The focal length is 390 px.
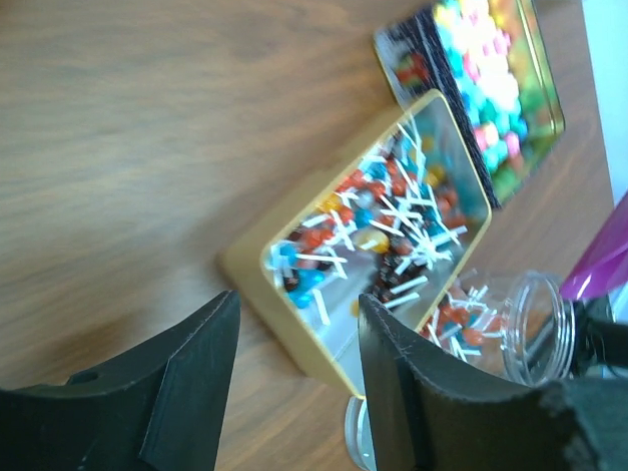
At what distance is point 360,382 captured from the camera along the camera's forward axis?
24.5 cm

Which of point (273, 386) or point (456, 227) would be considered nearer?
point (273, 386)

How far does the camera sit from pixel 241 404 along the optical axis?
23.4 centimetres

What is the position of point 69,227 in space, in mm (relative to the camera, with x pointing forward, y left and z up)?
(183, 115, 4)

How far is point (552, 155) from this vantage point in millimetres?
504

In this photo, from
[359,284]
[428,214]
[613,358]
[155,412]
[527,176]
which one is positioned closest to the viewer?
[155,412]

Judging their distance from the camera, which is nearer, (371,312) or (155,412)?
(155,412)

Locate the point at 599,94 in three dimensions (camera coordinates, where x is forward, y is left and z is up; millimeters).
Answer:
(620, -464, 229)

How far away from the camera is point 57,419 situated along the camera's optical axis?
4.4cm

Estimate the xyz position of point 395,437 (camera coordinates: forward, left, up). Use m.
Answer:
(0.081, -0.017, -0.042)

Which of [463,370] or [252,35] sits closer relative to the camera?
[463,370]

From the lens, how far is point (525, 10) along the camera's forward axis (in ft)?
1.201

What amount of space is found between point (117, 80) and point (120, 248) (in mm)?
85

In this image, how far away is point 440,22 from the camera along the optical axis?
32.2 centimetres

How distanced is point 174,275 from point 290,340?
0.254 ft

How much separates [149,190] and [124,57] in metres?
0.069

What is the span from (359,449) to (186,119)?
249mm

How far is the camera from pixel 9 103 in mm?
171

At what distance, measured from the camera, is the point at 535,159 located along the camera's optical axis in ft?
1.275

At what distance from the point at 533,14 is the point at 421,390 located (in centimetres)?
42.6

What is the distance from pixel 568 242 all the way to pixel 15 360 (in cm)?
60.4

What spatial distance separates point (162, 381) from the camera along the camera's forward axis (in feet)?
0.240

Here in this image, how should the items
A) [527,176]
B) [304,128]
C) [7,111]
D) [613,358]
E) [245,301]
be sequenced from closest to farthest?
1. [7,111]
2. [245,301]
3. [304,128]
4. [527,176]
5. [613,358]
